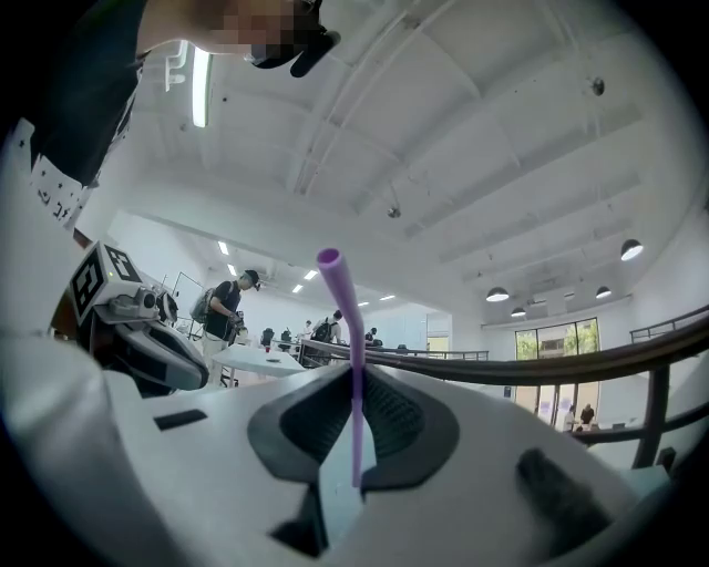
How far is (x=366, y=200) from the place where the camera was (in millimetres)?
3156

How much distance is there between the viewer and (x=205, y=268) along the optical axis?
5.098 m

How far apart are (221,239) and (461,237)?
5158mm

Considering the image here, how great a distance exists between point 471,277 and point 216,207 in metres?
6.923

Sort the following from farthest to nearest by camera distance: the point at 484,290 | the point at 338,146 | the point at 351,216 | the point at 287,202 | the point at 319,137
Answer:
the point at 484,290, the point at 351,216, the point at 287,202, the point at 338,146, the point at 319,137

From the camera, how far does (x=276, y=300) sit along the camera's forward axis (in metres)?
5.787

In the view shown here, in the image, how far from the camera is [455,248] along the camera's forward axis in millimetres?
4319

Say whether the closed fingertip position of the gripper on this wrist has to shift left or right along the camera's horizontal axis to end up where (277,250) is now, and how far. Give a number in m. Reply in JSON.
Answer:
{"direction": "left", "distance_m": 1.341}

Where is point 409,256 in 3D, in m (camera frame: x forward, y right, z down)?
(4.168, 1.296, -0.696)

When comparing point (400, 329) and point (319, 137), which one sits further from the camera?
point (400, 329)

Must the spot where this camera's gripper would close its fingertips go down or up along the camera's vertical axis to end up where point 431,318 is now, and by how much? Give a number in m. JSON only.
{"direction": "down", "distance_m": 1.048}

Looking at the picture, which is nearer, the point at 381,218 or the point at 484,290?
the point at 381,218

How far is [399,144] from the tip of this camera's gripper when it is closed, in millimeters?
2963

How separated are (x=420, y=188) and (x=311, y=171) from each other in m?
1.967

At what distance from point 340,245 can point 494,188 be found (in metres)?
3.108

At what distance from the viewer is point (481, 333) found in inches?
209.16

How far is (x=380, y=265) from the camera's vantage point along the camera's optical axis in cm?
365.6

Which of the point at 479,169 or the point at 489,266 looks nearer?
the point at 479,169

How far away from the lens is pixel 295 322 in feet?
19.327

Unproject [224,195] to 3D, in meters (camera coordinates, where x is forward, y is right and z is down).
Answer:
(2.276, -2.343, -1.540)

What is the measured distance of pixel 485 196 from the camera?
2470 millimetres

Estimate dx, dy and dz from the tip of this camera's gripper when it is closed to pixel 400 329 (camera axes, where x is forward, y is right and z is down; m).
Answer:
(4.927, 1.303, 1.373)

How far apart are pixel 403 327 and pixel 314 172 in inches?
182.52

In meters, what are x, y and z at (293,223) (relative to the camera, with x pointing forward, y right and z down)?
(2.819, -1.181, -1.089)

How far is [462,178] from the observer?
245.2 cm

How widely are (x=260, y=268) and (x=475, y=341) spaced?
8.253 m

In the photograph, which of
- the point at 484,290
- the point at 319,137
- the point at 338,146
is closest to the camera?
the point at 319,137
